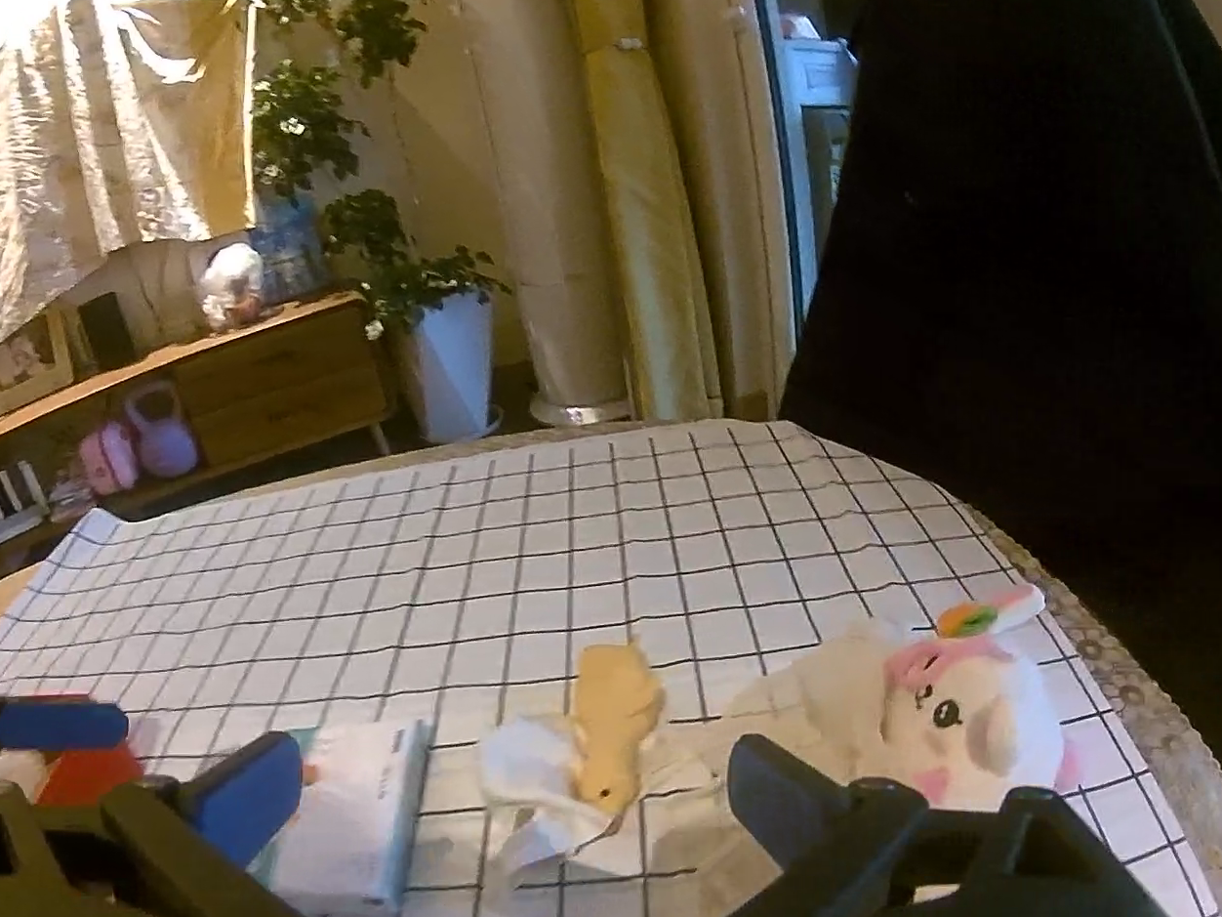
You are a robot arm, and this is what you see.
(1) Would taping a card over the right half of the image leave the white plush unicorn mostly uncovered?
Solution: No.
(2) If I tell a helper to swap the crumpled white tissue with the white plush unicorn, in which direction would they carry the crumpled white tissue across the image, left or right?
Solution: Right.
